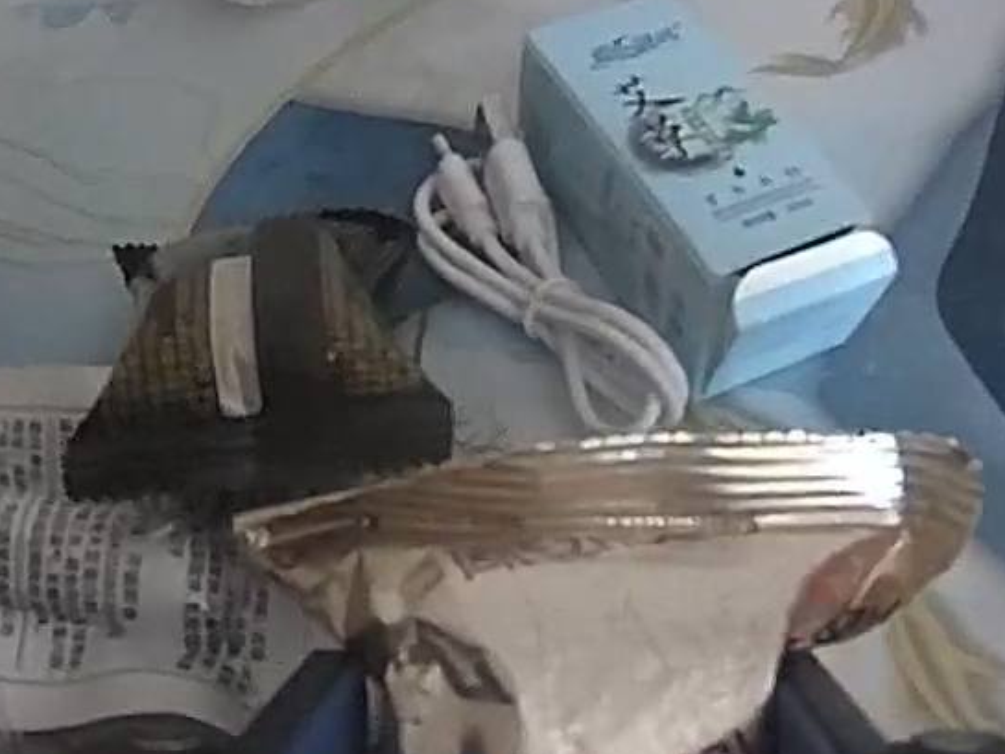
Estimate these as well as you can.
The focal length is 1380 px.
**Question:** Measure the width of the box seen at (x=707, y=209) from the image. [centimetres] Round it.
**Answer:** It measures about 4 centimetres.

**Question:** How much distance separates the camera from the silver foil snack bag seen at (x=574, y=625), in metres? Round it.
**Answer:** It's about 0.14 metres away.

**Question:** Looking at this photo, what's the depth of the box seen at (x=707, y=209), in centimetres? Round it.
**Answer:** I'd estimate 22 centimetres.

